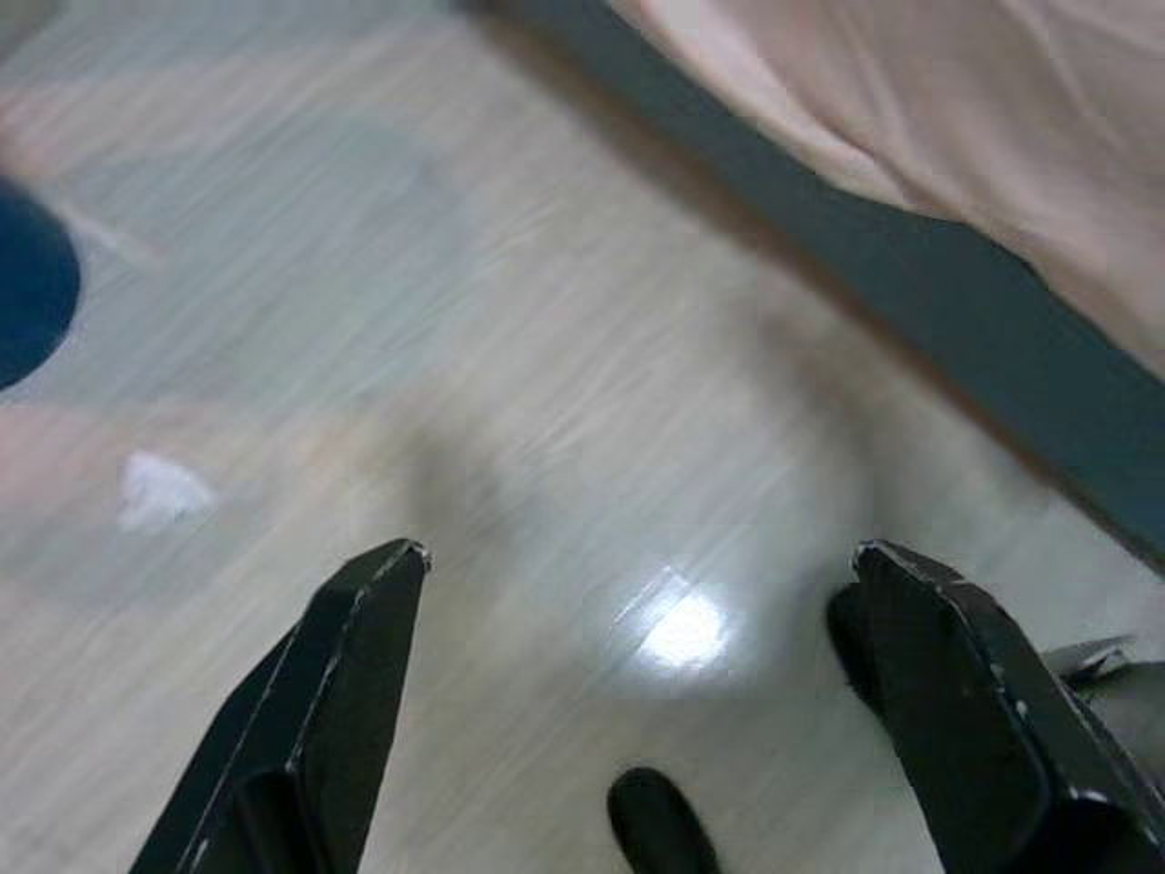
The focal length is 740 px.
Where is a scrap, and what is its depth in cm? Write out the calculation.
Pixel: (161, 488)
Opposite edges: (162, 528), (171, 460)
Size in pixels = sqrt((171 - 162)^2 + (528 - 460)^2) = 69 px
Physical size ≈ 6.6 cm
Distance = focal length * physical size / size in pixels = 740 * 6.6 / 69 = 70.8 cm
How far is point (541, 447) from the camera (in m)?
0.69
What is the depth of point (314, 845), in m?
0.07
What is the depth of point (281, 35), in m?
0.85
